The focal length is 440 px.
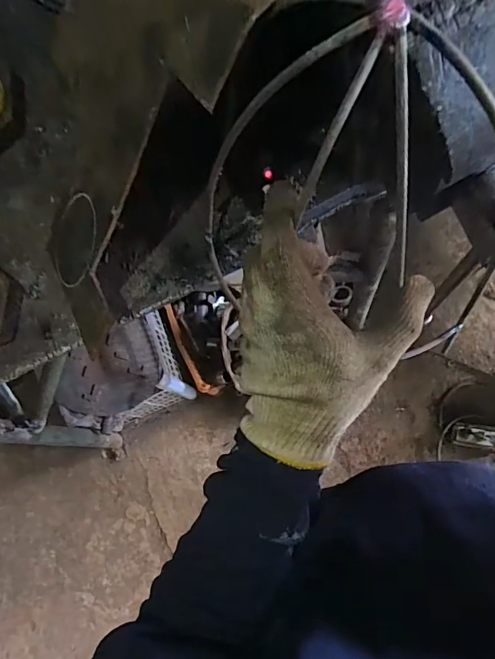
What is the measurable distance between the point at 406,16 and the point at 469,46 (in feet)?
0.115

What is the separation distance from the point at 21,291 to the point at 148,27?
0.274 meters

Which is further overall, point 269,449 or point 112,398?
point 112,398

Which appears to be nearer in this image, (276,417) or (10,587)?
(276,417)

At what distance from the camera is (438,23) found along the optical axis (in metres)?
0.251

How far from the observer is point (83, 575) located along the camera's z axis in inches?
48.27

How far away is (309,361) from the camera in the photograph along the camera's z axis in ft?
0.893

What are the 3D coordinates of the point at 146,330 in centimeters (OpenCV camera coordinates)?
(-28.4, 3.3, 125.0)

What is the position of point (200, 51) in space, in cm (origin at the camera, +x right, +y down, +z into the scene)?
(-3.0, -15.9, 32.2)

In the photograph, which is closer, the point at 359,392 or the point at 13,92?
the point at 359,392

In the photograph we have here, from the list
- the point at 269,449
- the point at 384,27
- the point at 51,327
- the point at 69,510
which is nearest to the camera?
the point at 384,27

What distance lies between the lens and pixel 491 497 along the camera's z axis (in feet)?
0.921

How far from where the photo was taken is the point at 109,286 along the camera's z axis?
0.481 m

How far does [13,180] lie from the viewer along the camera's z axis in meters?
0.546

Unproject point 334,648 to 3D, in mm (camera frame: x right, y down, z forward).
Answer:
(44, 162, 187)

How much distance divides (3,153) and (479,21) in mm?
486

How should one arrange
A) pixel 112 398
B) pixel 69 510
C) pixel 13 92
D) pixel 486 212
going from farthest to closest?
pixel 69 510 → pixel 112 398 → pixel 13 92 → pixel 486 212

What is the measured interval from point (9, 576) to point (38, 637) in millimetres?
227

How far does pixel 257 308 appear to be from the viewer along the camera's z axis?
28.7 cm

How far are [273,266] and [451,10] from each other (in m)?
0.137

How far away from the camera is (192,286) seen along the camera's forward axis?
1.527ft

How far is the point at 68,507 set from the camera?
1.314 m

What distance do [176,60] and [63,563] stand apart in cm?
139.7
